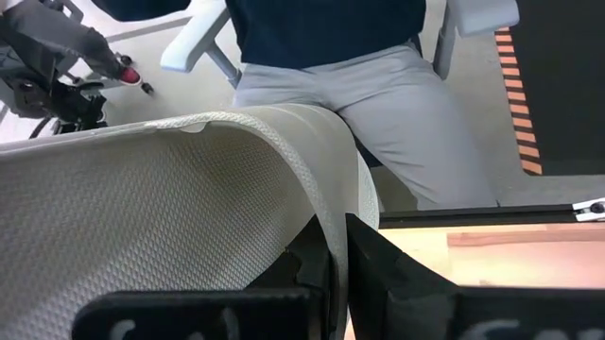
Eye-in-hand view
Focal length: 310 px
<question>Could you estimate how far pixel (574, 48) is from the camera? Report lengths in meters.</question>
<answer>approximately 1.258 m</answer>
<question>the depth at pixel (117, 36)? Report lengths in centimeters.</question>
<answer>approximately 207.0 cm</answer>
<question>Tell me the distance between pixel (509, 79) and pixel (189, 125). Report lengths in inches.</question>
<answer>approximately 61.5 in</answer>
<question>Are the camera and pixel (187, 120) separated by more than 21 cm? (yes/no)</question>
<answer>no</answer>
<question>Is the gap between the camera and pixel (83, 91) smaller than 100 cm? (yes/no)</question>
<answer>yes</answer>
